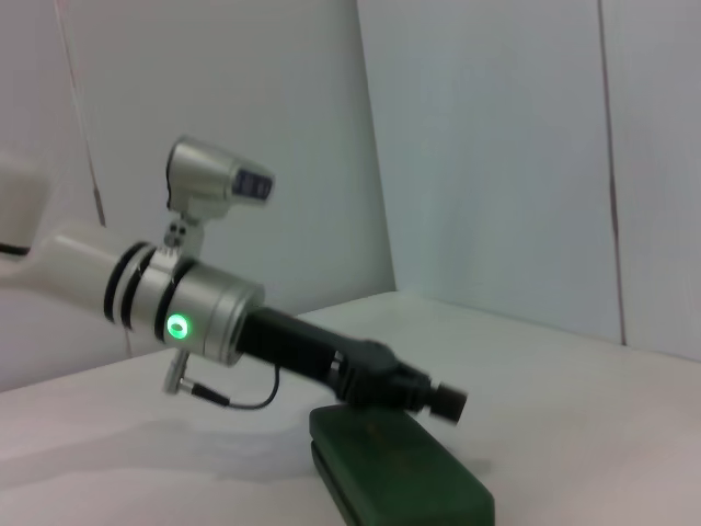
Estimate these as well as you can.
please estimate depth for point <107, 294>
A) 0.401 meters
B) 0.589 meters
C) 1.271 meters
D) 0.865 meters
A

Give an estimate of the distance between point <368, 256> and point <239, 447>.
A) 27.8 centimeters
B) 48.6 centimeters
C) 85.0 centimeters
B

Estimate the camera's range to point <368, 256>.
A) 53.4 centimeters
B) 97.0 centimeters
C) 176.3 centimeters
B

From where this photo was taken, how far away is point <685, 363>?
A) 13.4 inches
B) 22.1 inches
B

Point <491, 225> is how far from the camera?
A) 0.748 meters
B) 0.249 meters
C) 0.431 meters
A

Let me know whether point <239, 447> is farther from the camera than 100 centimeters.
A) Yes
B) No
B

